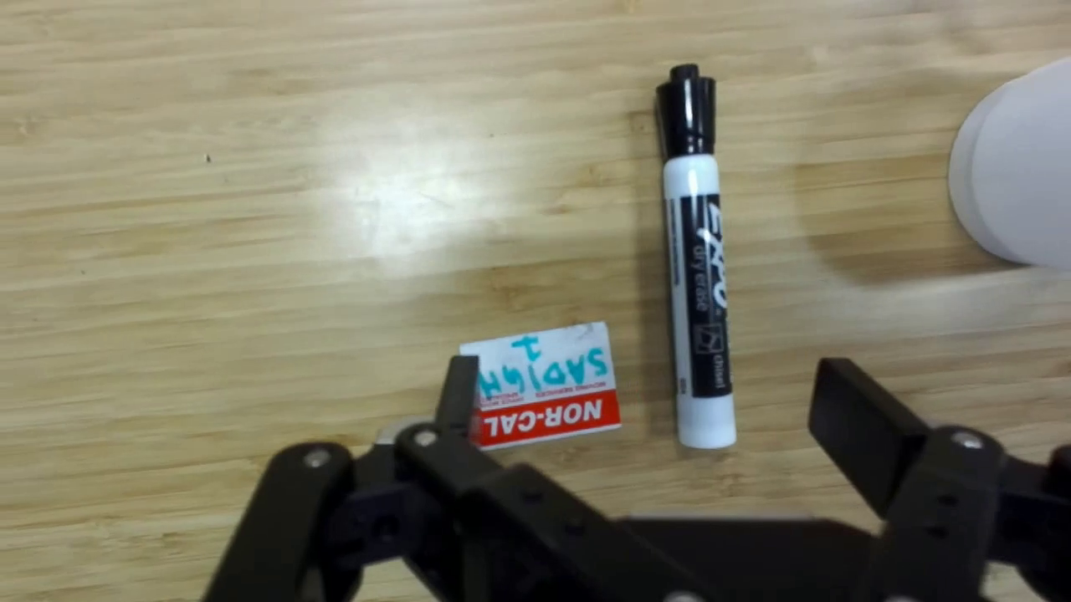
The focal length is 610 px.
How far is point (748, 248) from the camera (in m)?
0.20
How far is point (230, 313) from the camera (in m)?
0.20
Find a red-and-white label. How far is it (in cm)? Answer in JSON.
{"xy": [548, 387], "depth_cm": 20.7}
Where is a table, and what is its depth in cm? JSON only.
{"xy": [210, 276], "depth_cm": 19.7}
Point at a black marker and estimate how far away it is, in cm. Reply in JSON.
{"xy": [699, 267], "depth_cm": 19.0}
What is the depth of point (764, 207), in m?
0.20
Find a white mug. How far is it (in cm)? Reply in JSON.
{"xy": [1023, 168], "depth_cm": 17.8}
